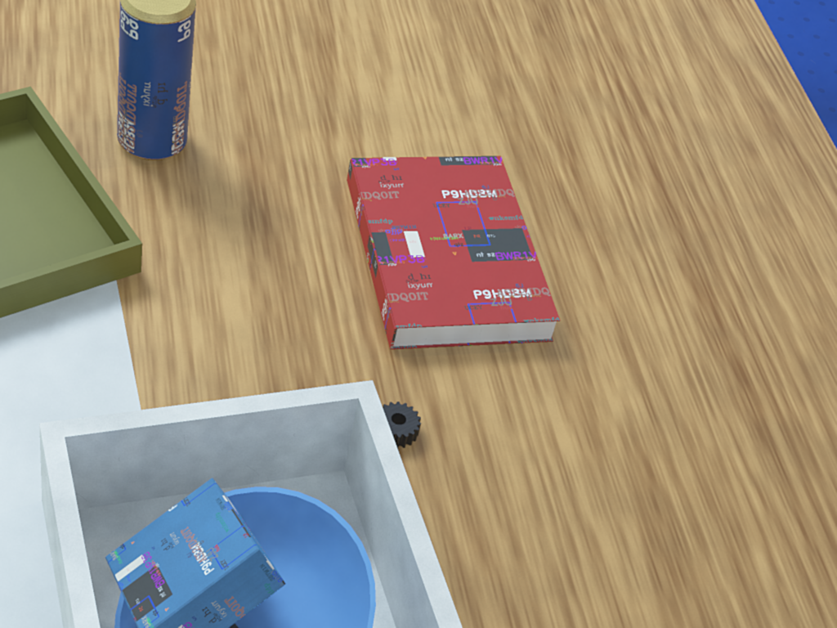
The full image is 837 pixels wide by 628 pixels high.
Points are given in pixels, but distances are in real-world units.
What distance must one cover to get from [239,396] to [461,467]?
15.4cm

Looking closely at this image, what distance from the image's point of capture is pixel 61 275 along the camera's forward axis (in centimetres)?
101.6

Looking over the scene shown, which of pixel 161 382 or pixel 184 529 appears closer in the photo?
pixel 184 529

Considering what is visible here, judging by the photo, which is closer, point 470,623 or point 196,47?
point 470,623

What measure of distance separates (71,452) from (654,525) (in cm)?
37.5

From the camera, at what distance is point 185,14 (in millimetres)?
1058

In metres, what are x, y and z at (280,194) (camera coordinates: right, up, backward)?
(-0.104, 0.091, -1.141)

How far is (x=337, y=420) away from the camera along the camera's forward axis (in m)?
0.924

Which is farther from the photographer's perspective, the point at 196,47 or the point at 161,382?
the point at 196,47

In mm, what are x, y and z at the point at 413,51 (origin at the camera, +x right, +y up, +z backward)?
(-5, 224, -1291)

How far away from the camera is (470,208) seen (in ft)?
3.709

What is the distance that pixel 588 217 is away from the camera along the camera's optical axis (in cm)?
118.0

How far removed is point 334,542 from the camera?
0.839 m

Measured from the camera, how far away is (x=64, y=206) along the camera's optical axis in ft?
3.572

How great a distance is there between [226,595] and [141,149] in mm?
464

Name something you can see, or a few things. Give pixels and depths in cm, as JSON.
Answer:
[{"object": "book", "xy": [449, 253], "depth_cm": 109.3}, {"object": "can", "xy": [154, 76], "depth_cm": 108.1}]

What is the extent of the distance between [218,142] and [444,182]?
0.589 feet

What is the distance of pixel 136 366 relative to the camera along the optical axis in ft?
3.288
